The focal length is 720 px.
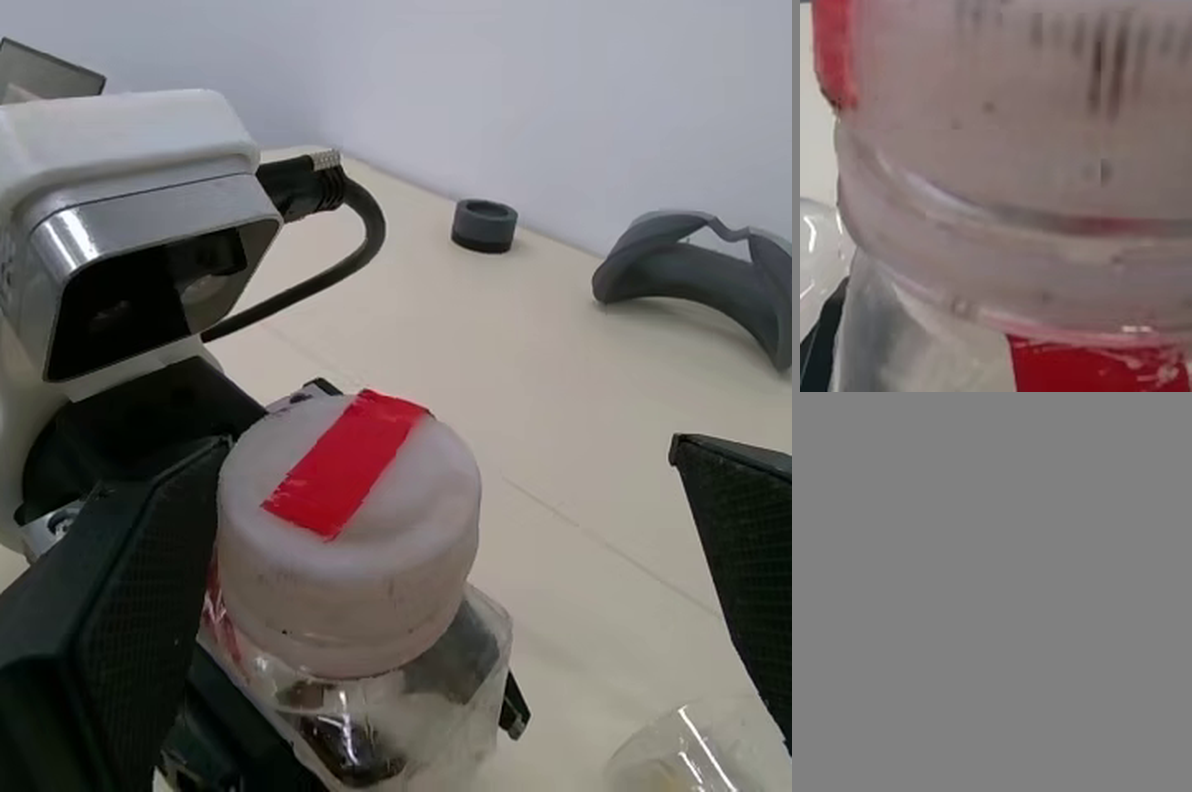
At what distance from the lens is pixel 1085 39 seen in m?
0.060

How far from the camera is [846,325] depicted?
0.070m

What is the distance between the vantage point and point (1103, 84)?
62 mm

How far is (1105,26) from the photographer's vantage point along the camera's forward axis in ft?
0.197
